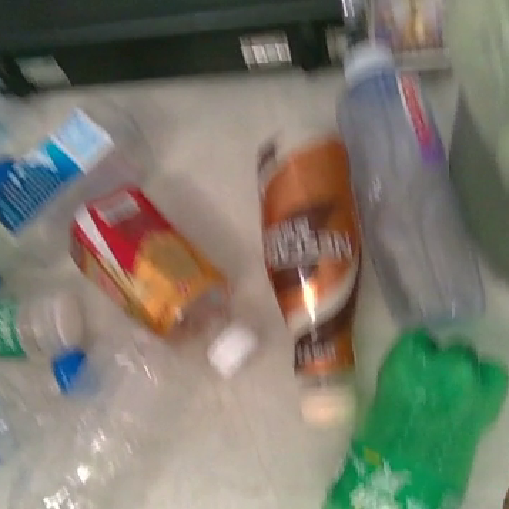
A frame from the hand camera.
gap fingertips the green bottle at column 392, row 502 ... 7.5 in
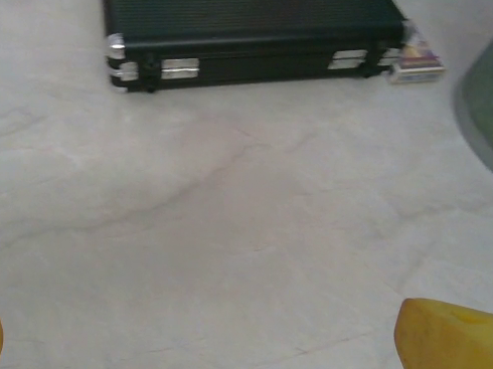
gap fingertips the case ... 13.2 in
